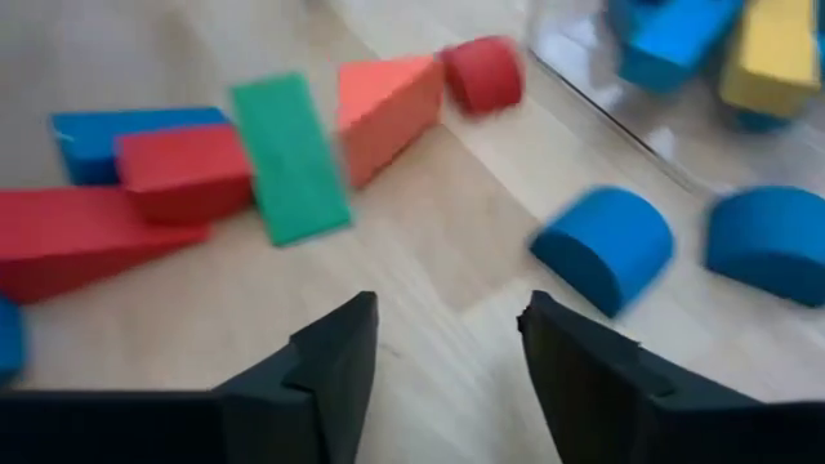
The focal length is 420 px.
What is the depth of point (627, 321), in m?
0.14
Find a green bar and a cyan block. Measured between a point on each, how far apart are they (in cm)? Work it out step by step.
Green bar: at (299, 184), depth ≈ 15.2 cm
Cyan block: at (602, 245), depth ≈ 12.5 cm
Difference across the image ≈ 10.1 cm
Depth difference = 15.2 - 12.5 = 2.7 cm
Straight-line distance = √(difference across the image² + depth difference²) = √(10.1² + 2.7²) = 10.5 cm
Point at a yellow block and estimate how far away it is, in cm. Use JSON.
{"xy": [768, 84], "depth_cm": 16.0}
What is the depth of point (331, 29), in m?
0.23
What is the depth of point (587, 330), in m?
0.08
